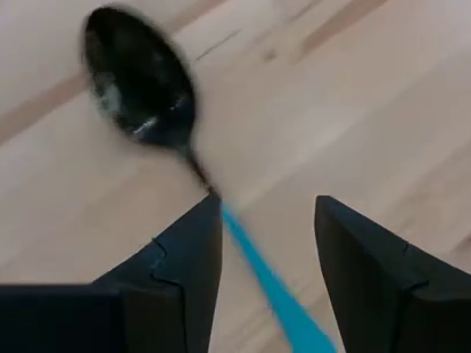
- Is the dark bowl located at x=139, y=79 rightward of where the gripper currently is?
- No.
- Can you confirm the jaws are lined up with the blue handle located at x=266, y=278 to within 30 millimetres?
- No.
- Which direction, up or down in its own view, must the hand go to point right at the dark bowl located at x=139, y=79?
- Up from the camera's view.
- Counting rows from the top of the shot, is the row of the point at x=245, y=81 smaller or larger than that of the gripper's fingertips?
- The row number is smaller for the point at x=245, y=81.
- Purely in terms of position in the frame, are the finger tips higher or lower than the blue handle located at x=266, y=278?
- In the frame, the finger tips appear higher than the blue handle located at x=266, y=278.
